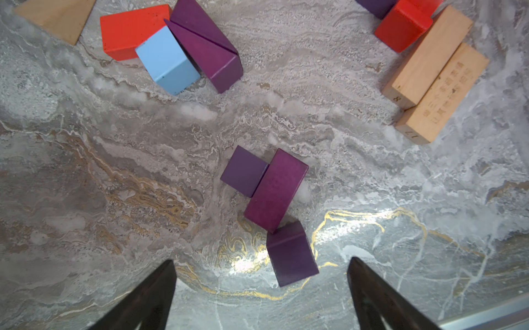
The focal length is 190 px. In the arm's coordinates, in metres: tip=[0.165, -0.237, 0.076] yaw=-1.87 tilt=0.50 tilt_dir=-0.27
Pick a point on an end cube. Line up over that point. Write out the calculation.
End cube: pixel (292, 254)
Where the gripper would land: (263, 231)
Gap right in the picture ≈ 0.020 m
Gap up in the picture ≈ -0.012 m
Picture right, in the arm's axes = (cos(yaw), sin(yaw)) = (cos(-1.87), sin(-1.87)) = (-0.295, -0.956)
Picture up, in the arm's axes = (-sin(yaw), cos(yaw)) = (0.956, -0.295)
Move = gap right × picture right + gap up × picture up = 0.020 × (-0.295, -0.956) + (-0.012) × (0.956, -0.295) = (-0.017, -0.016) m
Target = tip + move = (0.165, -0.237) + (-0.017, -0.016) = (0.148, -0.253) m
Length of the move = √((-0.017)² + (-0.016)²) = 0.023 m
Lined up before the move (within 0.02 m)? 0.023 ≥ 0.02, so no
